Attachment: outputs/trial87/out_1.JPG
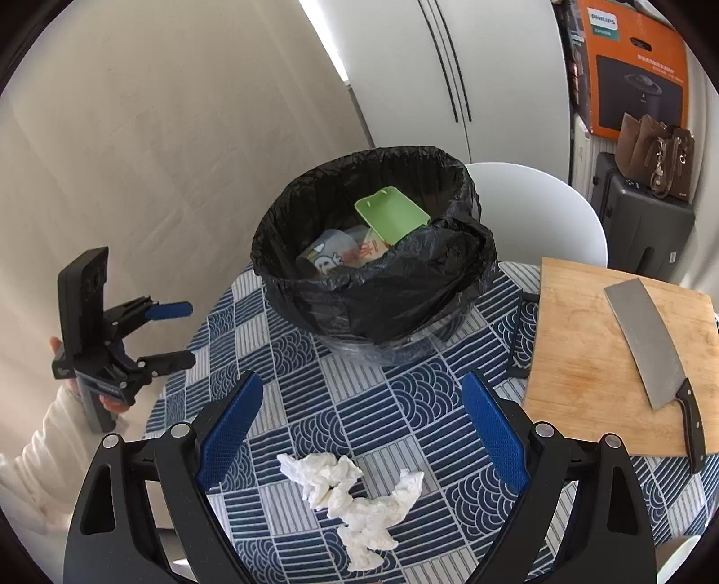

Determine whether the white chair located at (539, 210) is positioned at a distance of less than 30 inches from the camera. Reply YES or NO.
YES
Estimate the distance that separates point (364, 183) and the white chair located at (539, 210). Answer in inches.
A string stretched from point (364, 183) to the white chair located at (539, 210) would measure 12.2 inches.
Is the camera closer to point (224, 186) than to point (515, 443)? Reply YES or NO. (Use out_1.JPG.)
NO
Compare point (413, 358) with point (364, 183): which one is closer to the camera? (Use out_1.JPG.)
Comparing point (413, 358) and point (364, 183), the smaller distance from the camera belongs to point (413, 358).
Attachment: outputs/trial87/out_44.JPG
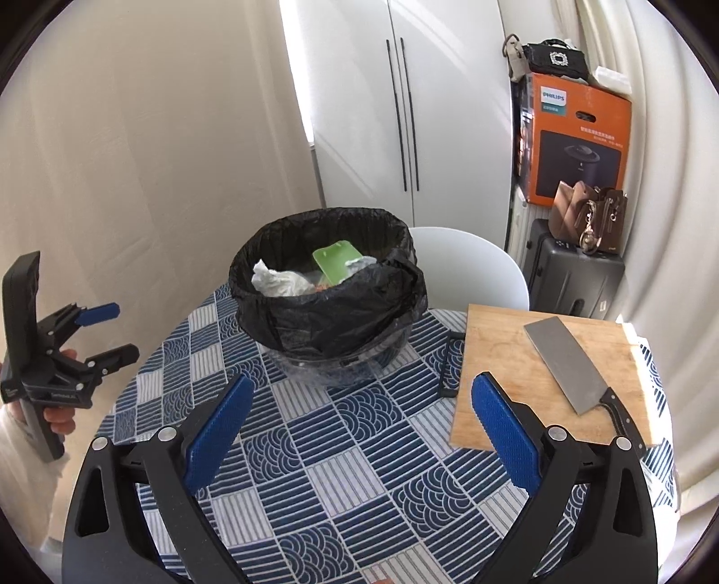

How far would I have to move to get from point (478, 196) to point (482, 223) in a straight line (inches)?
The distance from point (478, 196) to point (482, 223) is 6.0 inches.
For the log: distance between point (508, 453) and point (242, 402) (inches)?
Going straight from point (508, 453) to point (242, 402) covers 4.0 inches.
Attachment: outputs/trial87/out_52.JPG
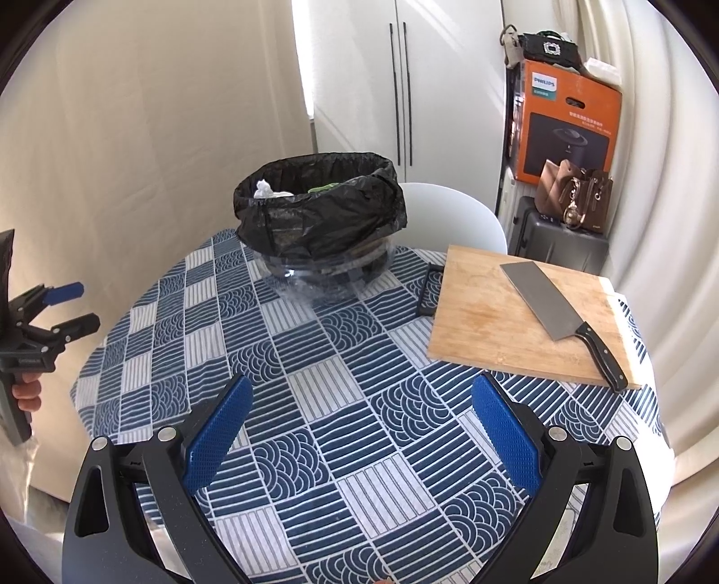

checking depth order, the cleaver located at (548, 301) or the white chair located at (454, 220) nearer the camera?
Of the cleaver located at (548, 301) and the white chair located at (454, 220), the one in front from the camera's view is the cleaver.
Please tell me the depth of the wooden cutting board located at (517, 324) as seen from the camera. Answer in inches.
From where the picture was taken, the wooden cutting board located at (517, 324) is about 13.6 inches away.
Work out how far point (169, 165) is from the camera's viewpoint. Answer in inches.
Seen from the camera, point (169, 165) lies at a depth of 24.7 inches.
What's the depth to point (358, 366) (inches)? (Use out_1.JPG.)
Measured from the camera, point (358, 366) is 14.2 inches away.
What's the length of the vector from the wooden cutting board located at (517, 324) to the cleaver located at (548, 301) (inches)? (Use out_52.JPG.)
The straight-line distance between the wooden cutting board located at (517, 324) and the cleaver located at (548, 301) is 3.3 inches.
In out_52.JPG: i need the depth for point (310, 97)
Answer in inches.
Point (310, 97) appears at a camera distance of 47.0 inches.
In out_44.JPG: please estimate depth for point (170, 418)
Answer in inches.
The camera sees point (170, 418) at a depth of 14.3 inches.
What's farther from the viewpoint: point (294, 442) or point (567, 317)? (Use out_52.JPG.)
Ranking point (294, 442) and point (567, 317) by depth, the farther comes out as point (567, 317).
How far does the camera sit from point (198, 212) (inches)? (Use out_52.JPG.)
In camera coordinates, point (198, 212) has a depth of 31.3 inches.
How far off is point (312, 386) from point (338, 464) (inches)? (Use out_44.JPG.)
The actual distance between point (338, 464) and point (312, 386) is close to 5.0 inches.
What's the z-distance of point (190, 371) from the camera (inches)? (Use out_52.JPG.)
Measured from the camera, point (190, 371) is 13.7 inches away.
